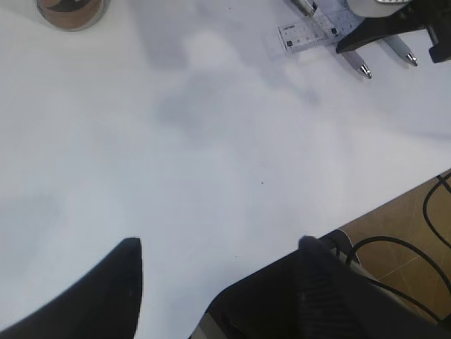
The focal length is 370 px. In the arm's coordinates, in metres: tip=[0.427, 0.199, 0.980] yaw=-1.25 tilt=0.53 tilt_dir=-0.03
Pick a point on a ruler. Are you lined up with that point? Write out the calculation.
Ruler: pixel (324, 29)
Going straight down, the gripper lands at: (170, 231)
Error right in the picture ~ 0.149 m
Error up in the picture ~ 0.199 m
Picture right, in the arm's axes = (cos(yaw), sin(yaw)) = (cos(-1.25), sin(-1.25)) = (0.315, -0.949)
Picture up, in the arm's axes = (-sin(yaw), cos(yaw)) = (0.949, 0.315)
Move = error right * picture right + error up * picture up = 0.149 * (0.315, -0.949) + 0.199 * (0.949, 0.315) = (0.236, -0.079) m
New position = tip + move = (0.427, 0.199) + (0.236, -0.079) = (0.663, 0.120) m
Length of the move = sqrt(0.236**2 + (-0.079)**2) = 0.249 m
Lined up (within 0.02 m)? 0.249 >= 0.02, so no
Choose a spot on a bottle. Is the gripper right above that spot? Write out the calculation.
Bottle: pixel (71, 15)
Going straight down, the gripper lands at: (170, 231)
Error right in the picture ~ -0.085 m
Error up in the picture ~ 0.174 m
Picture right, in the arm's axes = (cos(yaw), sin(yaw)) = (cos(-1.25), sin(-1.25)) = (0.315, -0.949)
Picture up, in the arm's axes = (-sin(yaw), cos(yaw)) = (0.949, 0.315)
Move = error right * picture right + error up * picture up = -0.085 * (0.315, -0.949) + 0.174 * (0.949, 0.315) = (0.138, 0.135) m
New position = tip + move = (0.427, 0.199) + (0.138, 0.135) = (0.565, 0.334) m
Length of the move = sqrt(0.138**2 + 0.135**2) = 0.193 m
Lined up (within 0.02 m)? 0.193 >= 0.02, so no
